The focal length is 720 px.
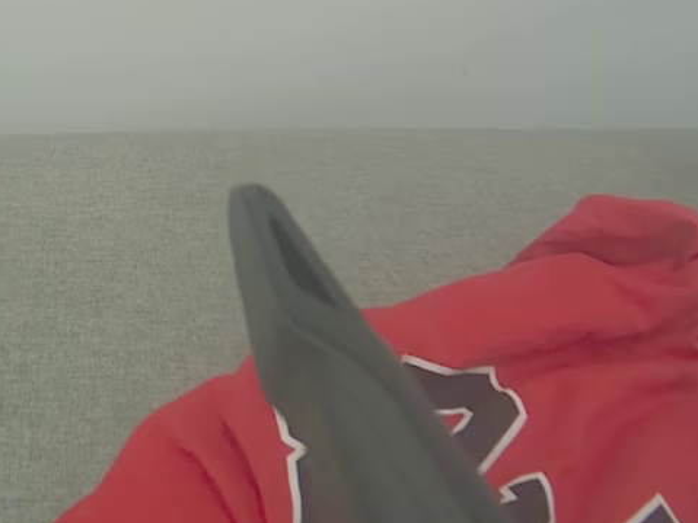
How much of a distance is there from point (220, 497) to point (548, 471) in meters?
0.103

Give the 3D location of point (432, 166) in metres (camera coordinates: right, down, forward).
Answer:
(0.047, -0.056, 0.450)

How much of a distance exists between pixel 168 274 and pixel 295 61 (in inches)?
13.88

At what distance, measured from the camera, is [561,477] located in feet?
0.837

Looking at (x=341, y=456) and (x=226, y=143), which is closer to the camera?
(x=341, y=456)

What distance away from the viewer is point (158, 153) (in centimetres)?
42.2

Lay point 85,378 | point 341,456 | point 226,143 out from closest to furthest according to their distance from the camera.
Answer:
point 341,456 → point 85,378 → point 226,143

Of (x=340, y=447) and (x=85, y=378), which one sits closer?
(x=340, y=447)

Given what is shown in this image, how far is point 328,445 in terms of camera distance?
0.245 feet

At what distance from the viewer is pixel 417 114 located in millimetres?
696

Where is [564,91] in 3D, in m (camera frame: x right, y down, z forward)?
(0.192, -0.159, 0.725)

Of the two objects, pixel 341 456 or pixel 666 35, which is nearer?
pixel 341 456

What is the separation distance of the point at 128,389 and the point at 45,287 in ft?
0.232

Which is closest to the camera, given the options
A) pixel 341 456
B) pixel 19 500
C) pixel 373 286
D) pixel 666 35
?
pixel 341 456

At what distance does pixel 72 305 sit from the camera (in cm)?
30.0

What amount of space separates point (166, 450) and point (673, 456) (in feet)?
0.508

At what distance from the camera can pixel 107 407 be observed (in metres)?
0.264

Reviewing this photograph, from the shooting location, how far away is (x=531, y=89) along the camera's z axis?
2.345 ft

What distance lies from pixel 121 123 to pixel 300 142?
9.16 inches

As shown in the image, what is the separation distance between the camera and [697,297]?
314 mm

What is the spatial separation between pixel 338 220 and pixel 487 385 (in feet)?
0.427

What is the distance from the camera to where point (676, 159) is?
19.92 inches

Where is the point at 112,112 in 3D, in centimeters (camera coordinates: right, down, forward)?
(-20.4, -13.1, 60.7)
